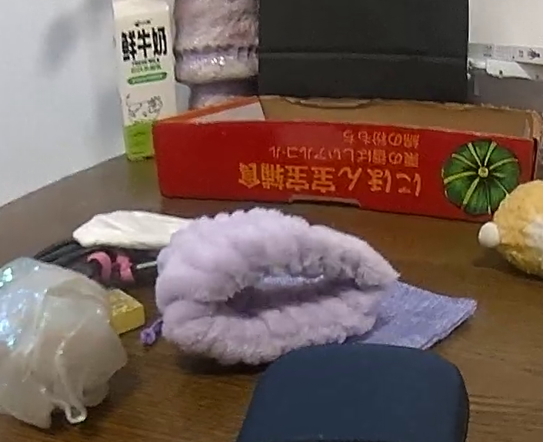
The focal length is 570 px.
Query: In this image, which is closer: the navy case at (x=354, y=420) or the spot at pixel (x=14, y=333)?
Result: The navy case at (x=354, y=420)
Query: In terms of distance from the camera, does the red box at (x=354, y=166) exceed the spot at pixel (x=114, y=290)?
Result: Yes
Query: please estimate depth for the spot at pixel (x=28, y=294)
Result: 19.6 cm
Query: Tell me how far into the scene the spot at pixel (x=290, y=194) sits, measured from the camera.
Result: 48.4 cm
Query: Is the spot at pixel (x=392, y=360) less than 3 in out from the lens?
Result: No
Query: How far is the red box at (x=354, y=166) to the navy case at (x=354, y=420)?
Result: 33.5 cm
